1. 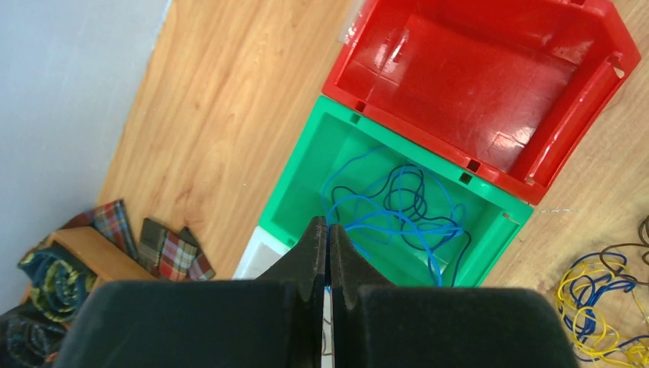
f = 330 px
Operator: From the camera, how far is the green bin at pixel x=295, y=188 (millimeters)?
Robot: About 284 mm.
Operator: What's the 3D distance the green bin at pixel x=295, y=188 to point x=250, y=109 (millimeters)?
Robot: About 136 mm.
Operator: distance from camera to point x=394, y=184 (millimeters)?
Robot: About 314 mm.
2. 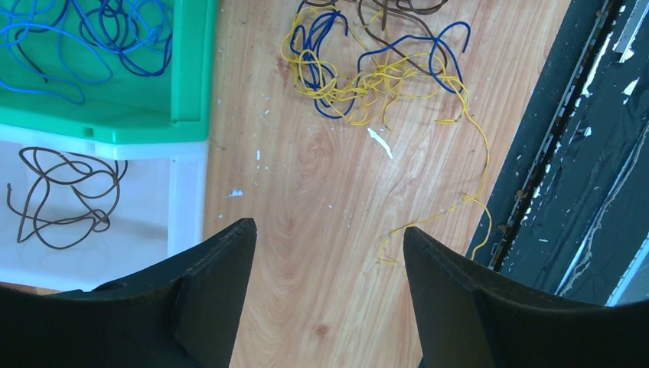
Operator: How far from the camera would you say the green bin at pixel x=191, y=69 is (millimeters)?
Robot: About 229 mm.
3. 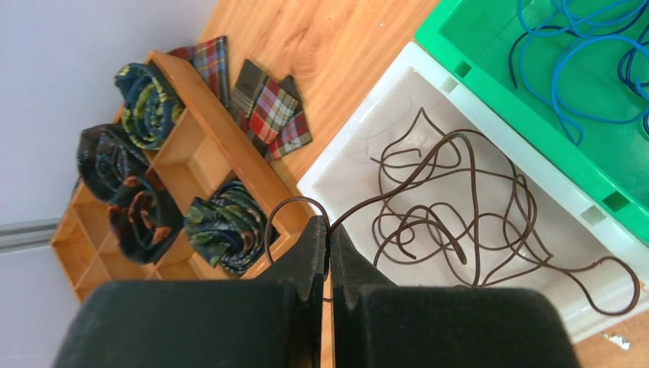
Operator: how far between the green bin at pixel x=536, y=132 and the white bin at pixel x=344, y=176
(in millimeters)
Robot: About 124 mm.
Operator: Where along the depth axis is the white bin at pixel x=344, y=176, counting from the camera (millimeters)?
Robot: About 239 mm.
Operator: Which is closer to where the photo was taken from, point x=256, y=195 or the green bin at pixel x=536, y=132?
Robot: The green bin at pixel x=536, y=132.
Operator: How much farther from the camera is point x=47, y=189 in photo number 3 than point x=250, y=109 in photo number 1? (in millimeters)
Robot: 99 mm.
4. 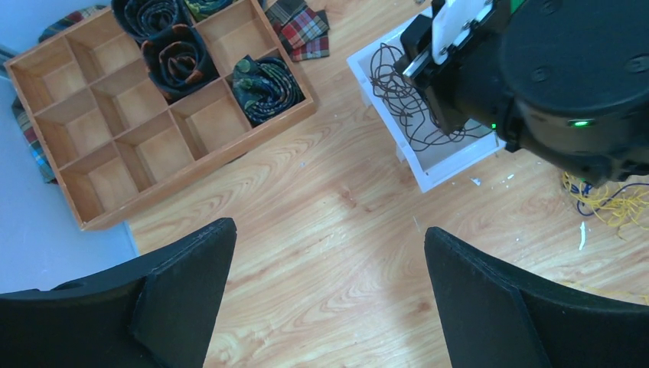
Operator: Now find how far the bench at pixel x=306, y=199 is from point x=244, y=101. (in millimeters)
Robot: About 153 mm.
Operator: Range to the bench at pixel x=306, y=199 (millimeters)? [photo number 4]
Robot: About 463 mm.
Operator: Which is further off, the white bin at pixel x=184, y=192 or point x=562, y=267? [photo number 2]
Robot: Point x=562, y=267.
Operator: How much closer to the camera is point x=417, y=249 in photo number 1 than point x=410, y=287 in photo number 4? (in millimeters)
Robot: 119 mm.
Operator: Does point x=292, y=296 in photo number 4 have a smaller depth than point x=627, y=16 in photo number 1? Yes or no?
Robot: No.
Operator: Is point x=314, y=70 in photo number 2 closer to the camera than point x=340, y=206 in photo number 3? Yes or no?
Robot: No.
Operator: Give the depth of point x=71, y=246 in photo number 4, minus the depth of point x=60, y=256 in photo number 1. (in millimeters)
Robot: 70 mm.
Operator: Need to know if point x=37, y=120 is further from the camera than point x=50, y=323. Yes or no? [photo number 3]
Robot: No.
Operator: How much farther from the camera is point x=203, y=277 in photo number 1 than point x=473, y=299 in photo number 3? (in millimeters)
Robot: 369 mm.
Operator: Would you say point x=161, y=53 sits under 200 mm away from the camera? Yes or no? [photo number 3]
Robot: No.
